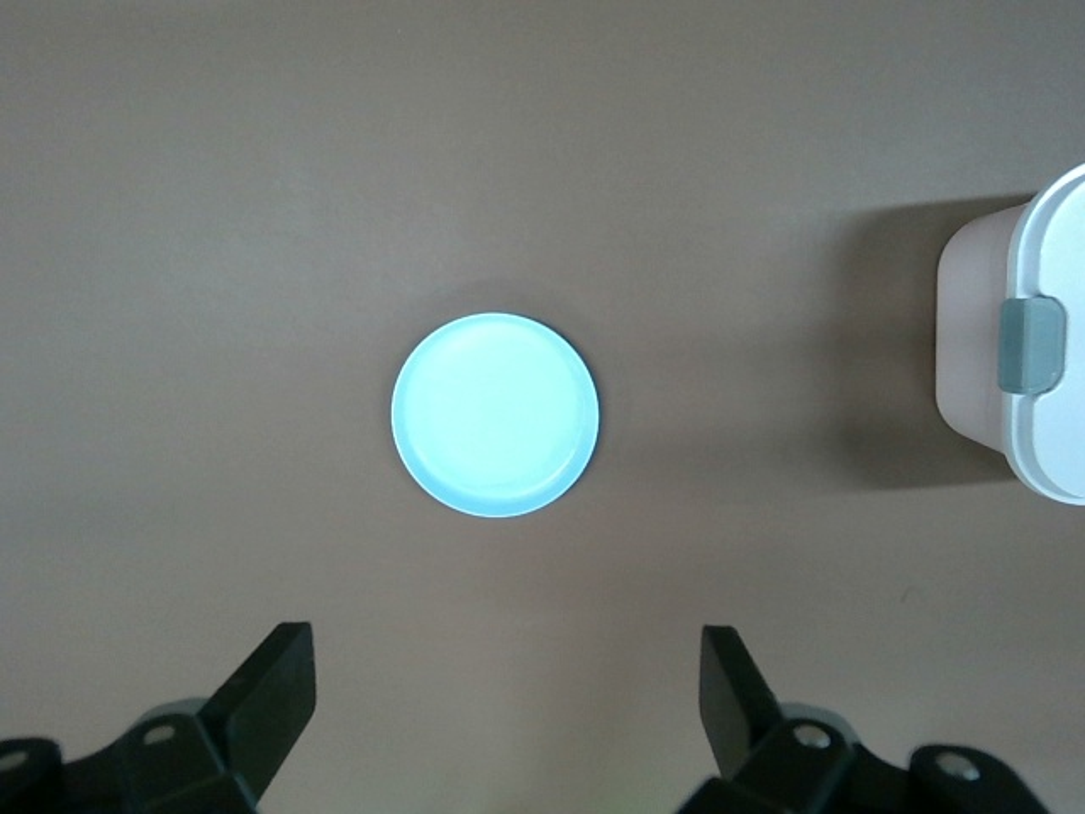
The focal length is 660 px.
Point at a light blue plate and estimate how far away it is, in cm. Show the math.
Location: (495, 402)
Opposite edges: (392, 415), (599, 415)
Span in the image = 599 - 392 = 207 px
Physical span ≈ 18.7 cm
Depth = focal length · physical span / span in the image = 660 · 18.7 / 207 = 59.6 cm
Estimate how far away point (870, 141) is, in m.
0.56
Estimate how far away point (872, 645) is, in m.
0.65
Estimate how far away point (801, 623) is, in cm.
64.2
